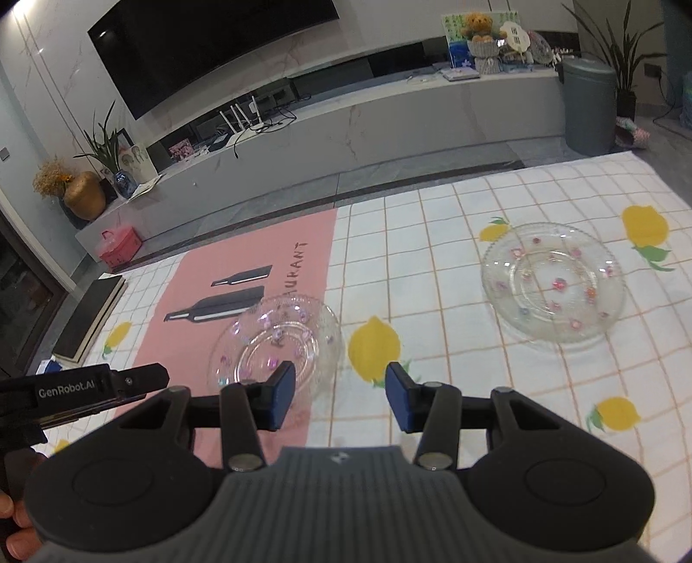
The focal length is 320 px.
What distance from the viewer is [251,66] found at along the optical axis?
1.302 metres

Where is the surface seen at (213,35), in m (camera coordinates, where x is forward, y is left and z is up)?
(1.084, 0.599, 1.208)

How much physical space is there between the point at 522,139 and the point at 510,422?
5.228ft

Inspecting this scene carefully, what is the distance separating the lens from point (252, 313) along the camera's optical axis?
1.243ft

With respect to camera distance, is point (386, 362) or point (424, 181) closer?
point (386, 362)

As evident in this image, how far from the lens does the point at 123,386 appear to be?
0.151 meters

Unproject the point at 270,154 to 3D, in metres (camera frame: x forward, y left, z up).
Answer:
(1.420, 0.335, 0.648)

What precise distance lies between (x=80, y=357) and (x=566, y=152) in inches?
68.95

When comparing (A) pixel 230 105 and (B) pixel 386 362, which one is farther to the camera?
(A) pixel 230 105

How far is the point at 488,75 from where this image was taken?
43.02 inches

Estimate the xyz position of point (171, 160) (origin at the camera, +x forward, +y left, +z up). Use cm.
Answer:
(171.0, 106.1, 81.8)

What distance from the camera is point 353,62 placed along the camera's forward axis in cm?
131.6

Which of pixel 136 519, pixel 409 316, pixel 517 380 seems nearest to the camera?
pixel 136 519

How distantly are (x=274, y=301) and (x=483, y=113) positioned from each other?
4.341 feet

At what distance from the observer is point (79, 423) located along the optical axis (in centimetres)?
35.7

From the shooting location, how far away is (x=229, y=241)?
0.534 meters

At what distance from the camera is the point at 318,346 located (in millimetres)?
319

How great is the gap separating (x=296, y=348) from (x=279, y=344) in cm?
2.4

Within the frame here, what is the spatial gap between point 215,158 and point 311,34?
779 mm

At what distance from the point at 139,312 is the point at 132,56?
160.2cm

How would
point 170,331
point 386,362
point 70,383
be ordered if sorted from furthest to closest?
point 170,331 → point 386,362 → point 70,383

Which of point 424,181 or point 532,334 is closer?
point 532,334

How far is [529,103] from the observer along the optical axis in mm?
1083
